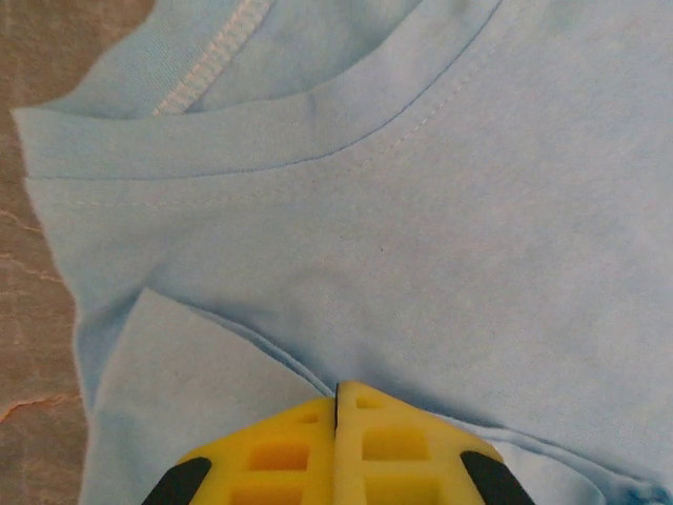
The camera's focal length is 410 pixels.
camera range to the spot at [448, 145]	108 millimetres.
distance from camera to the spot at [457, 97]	106 millimetres.
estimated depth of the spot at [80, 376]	115 millimetres.
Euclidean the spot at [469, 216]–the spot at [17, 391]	138 millimetres.
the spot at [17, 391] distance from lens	118 millimetres.
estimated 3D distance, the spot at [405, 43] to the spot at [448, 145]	28 millimetres.
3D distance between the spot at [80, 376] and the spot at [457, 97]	127 millimetres.
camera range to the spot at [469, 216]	111 millimetres.
